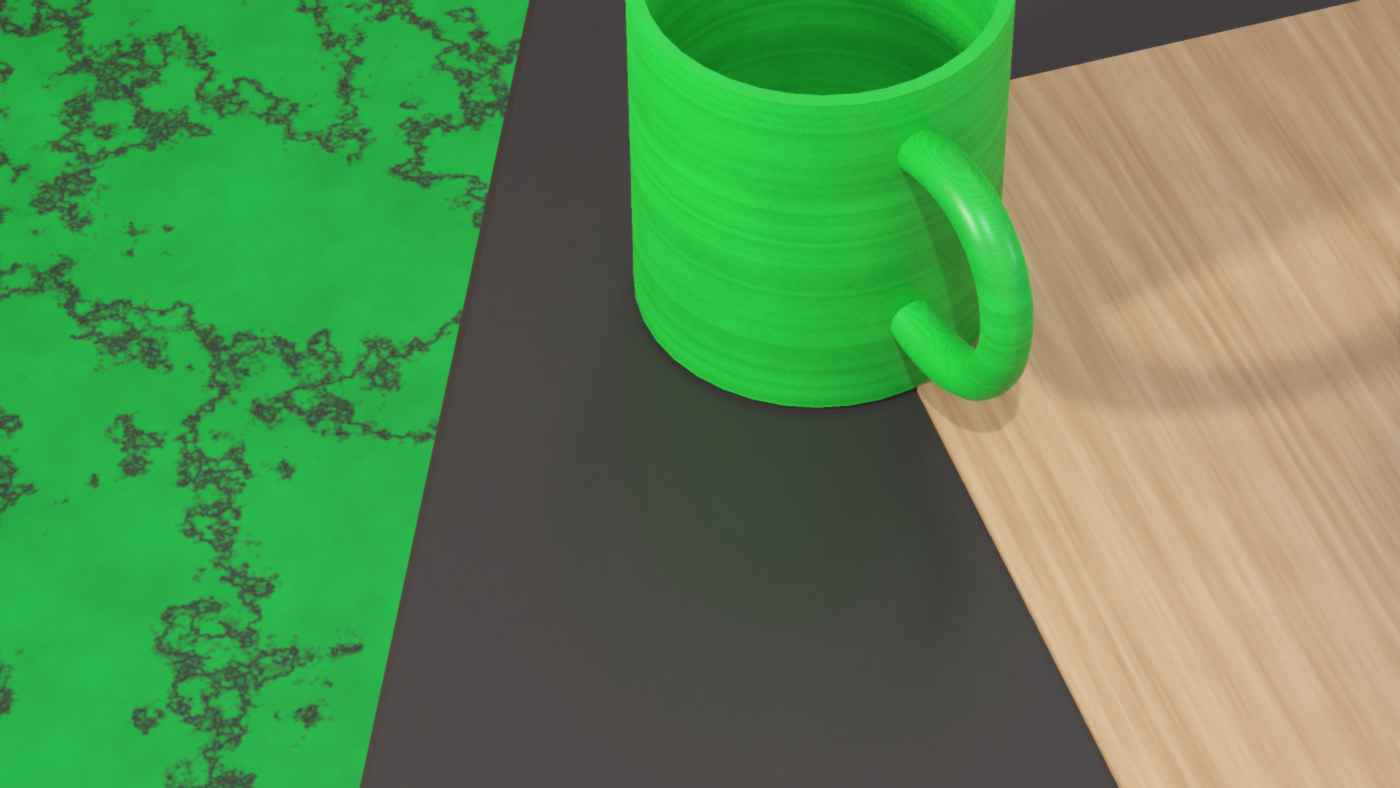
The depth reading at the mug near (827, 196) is 71.1 centimetres.
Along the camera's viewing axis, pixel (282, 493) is 199.5 centimetres out.
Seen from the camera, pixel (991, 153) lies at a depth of 73.0 centimetres.
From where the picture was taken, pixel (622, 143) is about 80.9 centimetres away.
